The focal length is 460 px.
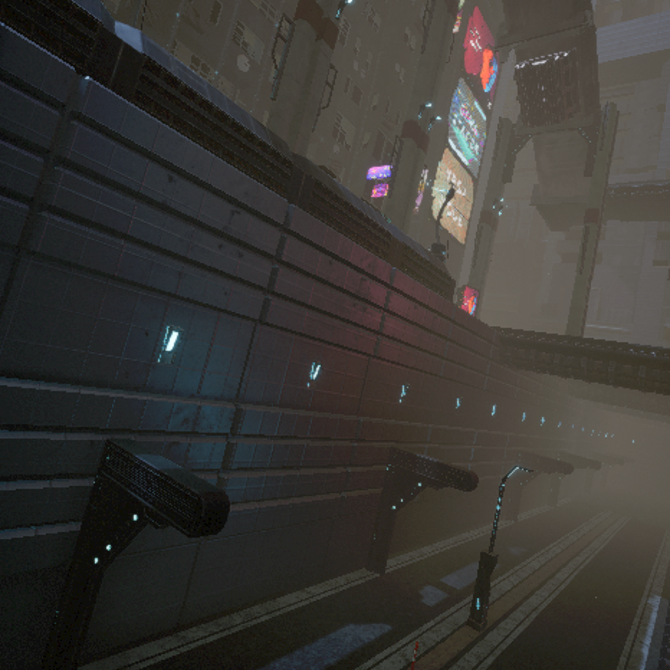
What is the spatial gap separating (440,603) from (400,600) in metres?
1.70

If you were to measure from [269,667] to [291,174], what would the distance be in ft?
43.5

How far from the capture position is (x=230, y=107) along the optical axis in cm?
1227

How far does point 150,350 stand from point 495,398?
77.8 feet

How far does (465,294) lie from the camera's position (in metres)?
36.2

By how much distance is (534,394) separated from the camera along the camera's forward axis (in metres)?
35.3

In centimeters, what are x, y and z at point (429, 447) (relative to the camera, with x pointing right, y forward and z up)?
(450, 2231, -534)

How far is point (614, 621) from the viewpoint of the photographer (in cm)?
1976

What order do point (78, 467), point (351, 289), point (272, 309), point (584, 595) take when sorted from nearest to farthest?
point (78, 467) < point (272, 309) < point (351, 289) < point (584, 595)

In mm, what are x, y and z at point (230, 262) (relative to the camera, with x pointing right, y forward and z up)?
(-2711, 11895, 1911)

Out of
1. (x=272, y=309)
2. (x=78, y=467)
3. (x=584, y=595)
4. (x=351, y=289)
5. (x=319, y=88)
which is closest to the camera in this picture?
(x=78, y=467)

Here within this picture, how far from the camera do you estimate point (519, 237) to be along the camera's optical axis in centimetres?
6241

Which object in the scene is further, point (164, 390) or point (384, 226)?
point (384, 226)

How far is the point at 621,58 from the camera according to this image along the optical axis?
5268cm

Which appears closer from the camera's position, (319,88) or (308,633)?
(308,633)

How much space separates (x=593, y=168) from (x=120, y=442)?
35.0 m

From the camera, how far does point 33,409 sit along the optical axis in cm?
890

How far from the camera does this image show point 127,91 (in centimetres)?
977

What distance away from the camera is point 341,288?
15.6 meters

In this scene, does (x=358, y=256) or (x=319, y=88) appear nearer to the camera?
(x=358, y=256)

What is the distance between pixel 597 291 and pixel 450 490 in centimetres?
3610

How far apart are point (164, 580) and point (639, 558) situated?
3206cm

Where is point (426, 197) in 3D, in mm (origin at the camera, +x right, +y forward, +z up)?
(7906, 39166, 11951)
